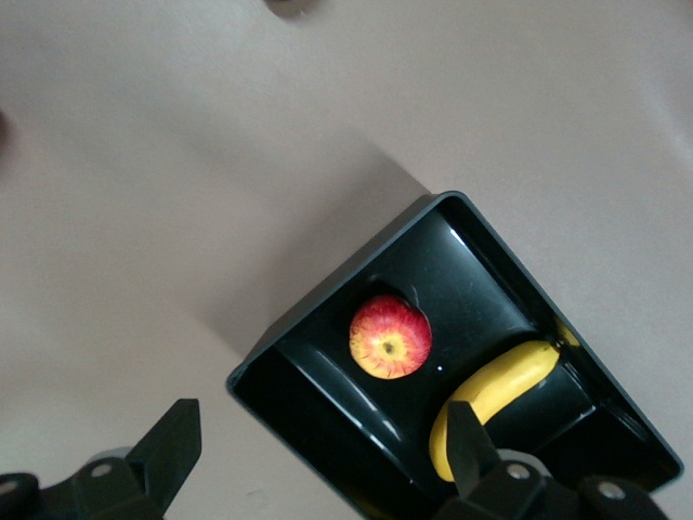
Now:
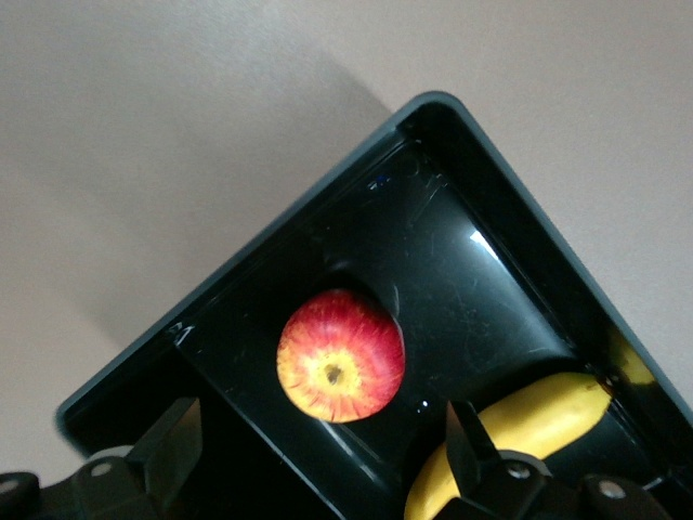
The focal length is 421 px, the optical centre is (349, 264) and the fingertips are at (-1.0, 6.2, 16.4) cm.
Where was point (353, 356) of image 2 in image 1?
[401, 336]
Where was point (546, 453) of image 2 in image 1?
[520, 392]
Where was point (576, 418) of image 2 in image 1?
[538, 369]
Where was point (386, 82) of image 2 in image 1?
[410, 159]
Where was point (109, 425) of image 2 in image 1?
[250, 388]
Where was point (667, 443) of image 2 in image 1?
[594, 380]
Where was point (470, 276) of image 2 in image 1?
[467, 281]
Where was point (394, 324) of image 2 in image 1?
[423, 315]
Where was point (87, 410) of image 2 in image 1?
[238, 379]
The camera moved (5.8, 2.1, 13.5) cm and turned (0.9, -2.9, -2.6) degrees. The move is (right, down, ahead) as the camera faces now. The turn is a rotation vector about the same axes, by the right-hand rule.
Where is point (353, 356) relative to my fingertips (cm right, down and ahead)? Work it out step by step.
In image 1: (401, 336)
Lens distortion: small
Without the rotation = (401, 336) rotated by (-0.9, 2.9, 2.6) degrees = (419, 346)
Shift in x = 419 - 353 = 66 px
Pixels from centre = 419 - 349 = 70 px
Depth = (focal length * move right - pixels from centre * move ahead) / shift = (421 * 5.8 - 70 * 13.5) / 66 = (2441.8 - 945) / 66 = 1496.8 / 66 = 22.7 cm
Right of the camera = (x - centre x) * depth / focal length = (353 - 349) * 22.7 / 421 = 0.2 cm
Down from the camera = (y - centre y) * depth / focal length = (356 - 264) * 22.7 / 421 = 5.0 cm
Offset = (right, down, depth) - fingertips = (0.2, 5.0, 22.7) - (-1.0, 6.2, 16.4) = (1.2, -1.2, 6.3) cm
Would the fingertips close on that exact spot? no
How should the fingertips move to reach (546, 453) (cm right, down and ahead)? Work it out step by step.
In image 1: (520, 392)
Lens distortion: small
Without the rotation = (520, 392) rotated by (-0.9, 2.9, 2.6) degrees = (540, 411)
Shift in y = 411 - 453 = -42 px
Pixels from centre = 411 - 264 = 147 px
Depth = (focal length * move down - pixels from centre * move ahead) / shift = (421 * 2.1 - 147 * 13.5) / (-42) = (884.1 - 1984.5) / (-42) = -1100.4 / (-42) = 26.2 cm
Right of the camera ≈ 12.4 cm
Down from the camera ≈ 11.9 cm
Offset = (right, down, depth) - fingertips = (12.4, 11.9, 26.2) - (-1.0, 6.2, 16.4) = (13.4, 5.7, 9.8) cm
Would the fingertips close on that exact spot? no
